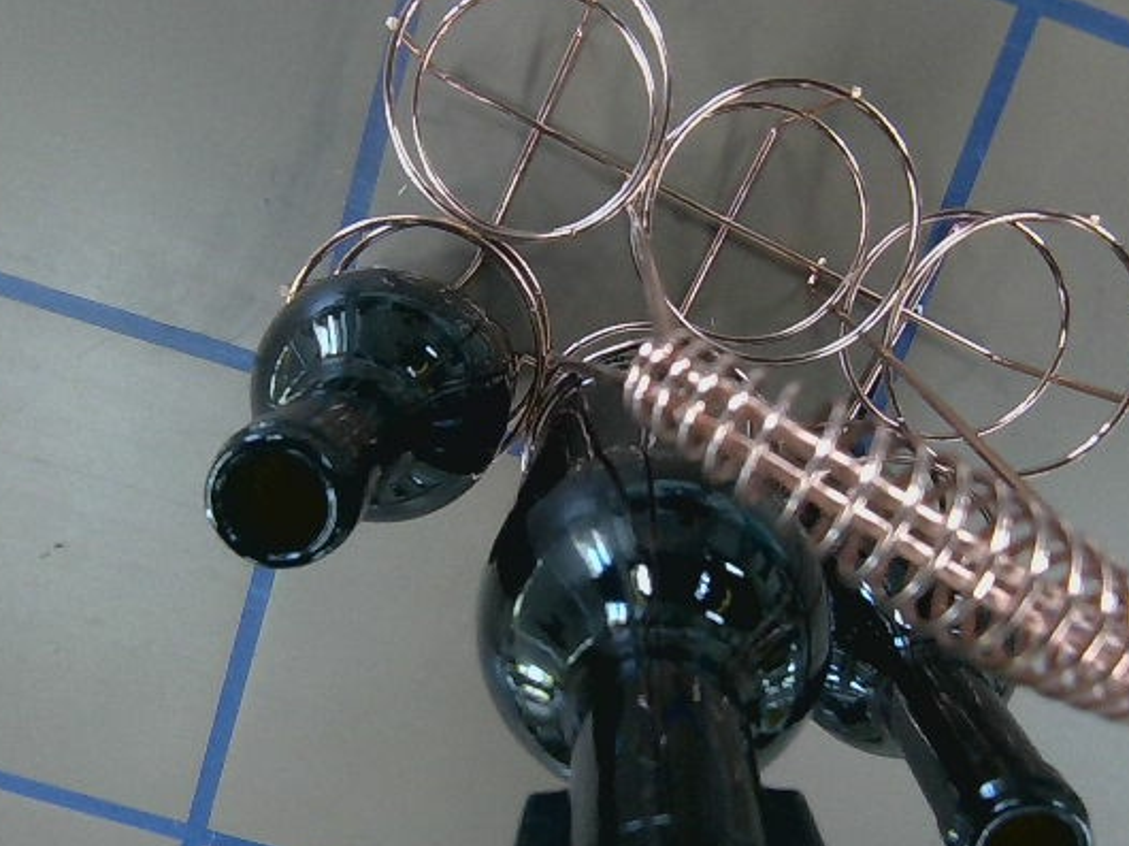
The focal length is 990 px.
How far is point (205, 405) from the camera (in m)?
0.438
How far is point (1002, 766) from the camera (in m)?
0.218
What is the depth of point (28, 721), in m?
0.477
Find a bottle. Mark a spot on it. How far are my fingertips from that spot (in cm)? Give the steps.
Where the fingertips would meet: at (658, 845), depth ~ 16.0 cm
Bottle: at (384, 371), depth ~ 25.1 cm
Ahead = object depth - fingertip depth = 25.1 - 16.0 = 9.1 cm
Right of the fingertips ~ -6.3 cm
Down from the fingertips ~ -8.7 cm
Distance = sqrt(ahead**2 + right**2 + down**2) = sqrt(9.1**2 + (-6.3)**2 + (-8.7)**2) = 14.1 cm
